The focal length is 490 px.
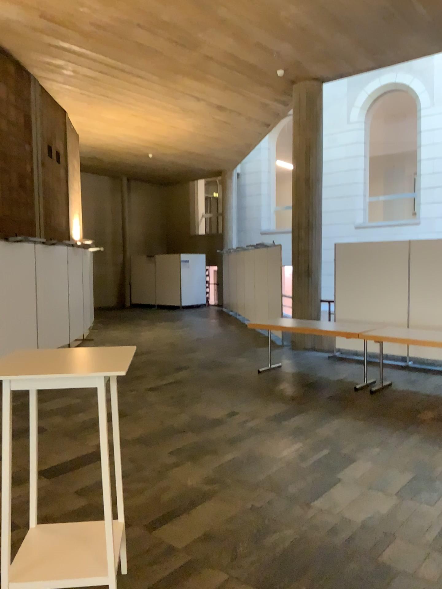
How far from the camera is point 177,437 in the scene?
175 inches

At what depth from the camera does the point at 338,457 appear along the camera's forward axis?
13.0ft

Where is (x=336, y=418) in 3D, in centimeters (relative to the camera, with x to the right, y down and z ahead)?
(116, 130, 490)

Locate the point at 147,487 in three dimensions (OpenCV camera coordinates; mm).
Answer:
(-512, 1406, 3457)

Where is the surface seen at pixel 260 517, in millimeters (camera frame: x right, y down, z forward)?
(250, 1430, 3059)

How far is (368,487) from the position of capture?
344cm

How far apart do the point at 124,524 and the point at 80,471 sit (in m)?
0.89

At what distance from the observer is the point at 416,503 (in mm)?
3227

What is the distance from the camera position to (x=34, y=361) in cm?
215

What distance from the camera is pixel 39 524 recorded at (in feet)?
8.94

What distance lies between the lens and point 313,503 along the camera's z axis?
3221 mm

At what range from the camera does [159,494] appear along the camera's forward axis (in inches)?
132

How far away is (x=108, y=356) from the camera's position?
224 centimetres

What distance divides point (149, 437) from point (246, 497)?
1.40m
